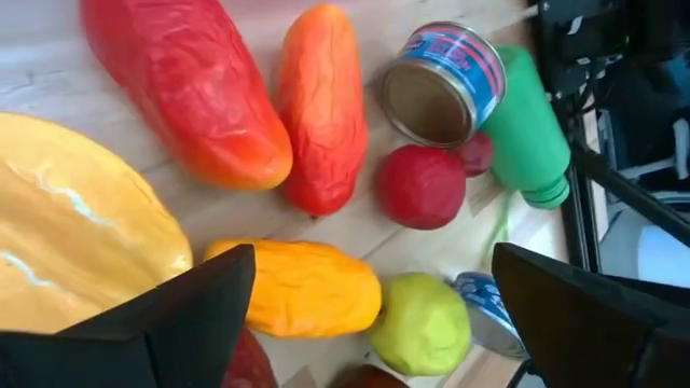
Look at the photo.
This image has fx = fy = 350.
For the red tomato versus the long red pepper, closer to the camera is the long red pepper.
The red tomato has a width of 7 centimeters.
In camera coordinates, the green apple has a depth of 23 centimeters.
